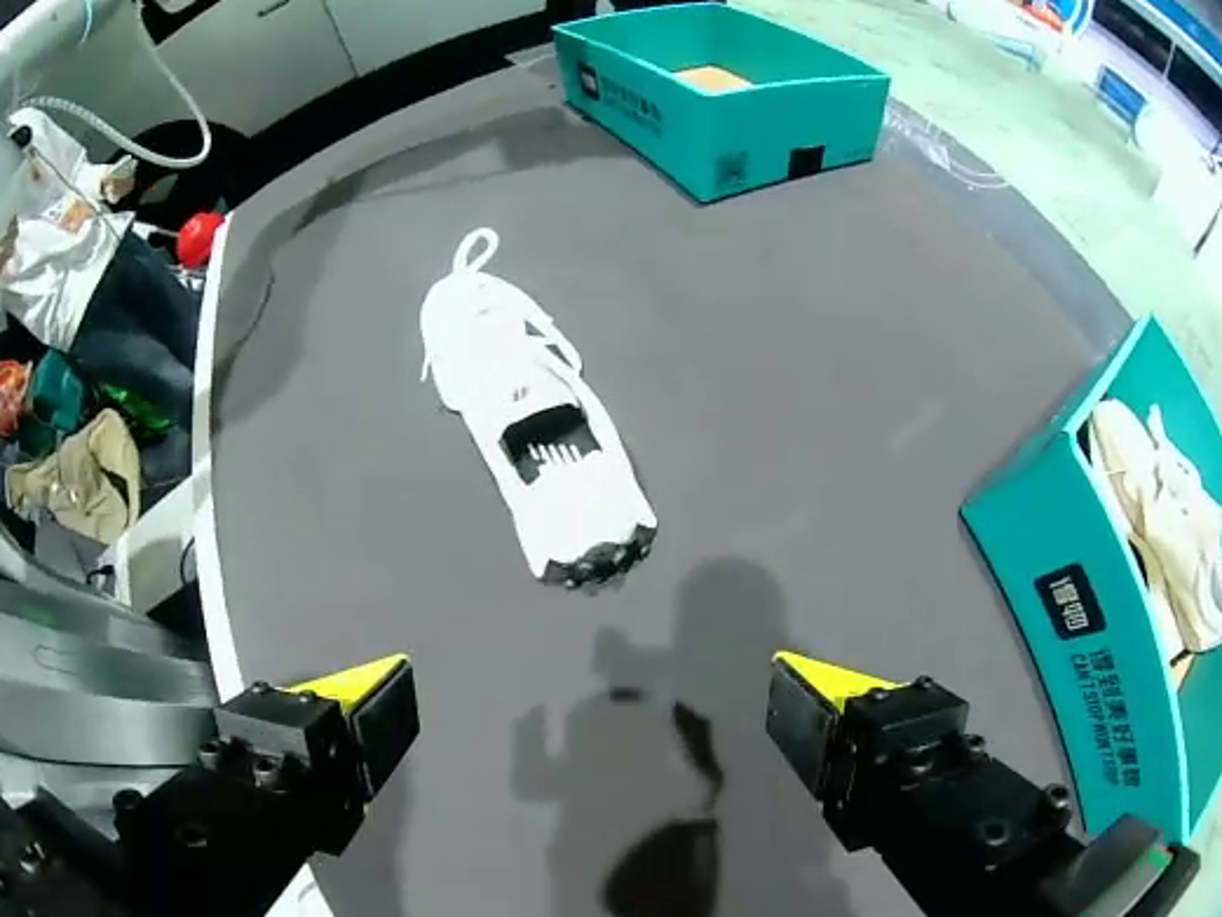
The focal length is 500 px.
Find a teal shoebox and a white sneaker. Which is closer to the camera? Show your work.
Teal shoebox: pixel (725, 97), depth: about 34.9 cm
White sneaker: pixel (505, 369), depth: about 31.2 cm
Depths: 31.2 < 34.9
Answer: white sneaker
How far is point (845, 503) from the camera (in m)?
0.340
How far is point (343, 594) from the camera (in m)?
0.365
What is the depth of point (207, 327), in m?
0.548
